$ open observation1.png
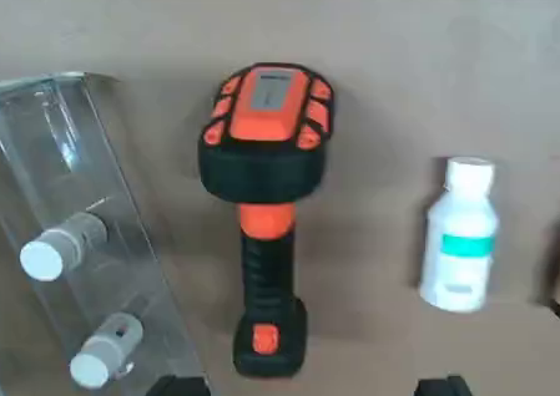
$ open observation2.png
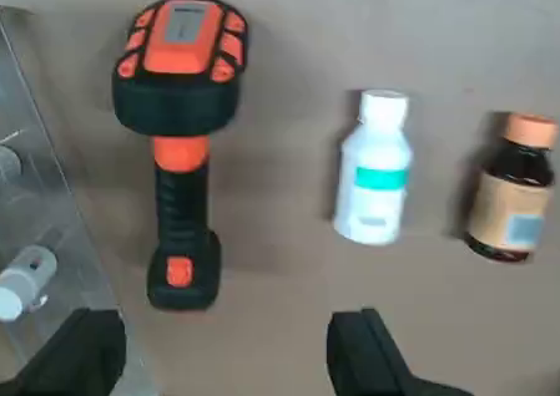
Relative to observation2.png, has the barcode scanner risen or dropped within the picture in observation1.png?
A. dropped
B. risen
A. dropped

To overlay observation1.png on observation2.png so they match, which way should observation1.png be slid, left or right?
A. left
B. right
A. left

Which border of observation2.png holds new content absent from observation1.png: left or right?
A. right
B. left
A. right

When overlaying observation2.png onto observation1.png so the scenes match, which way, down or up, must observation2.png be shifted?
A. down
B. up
A. down

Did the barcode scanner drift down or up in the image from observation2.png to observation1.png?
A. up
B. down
B. down

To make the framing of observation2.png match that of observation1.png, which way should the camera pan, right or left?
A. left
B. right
A. left

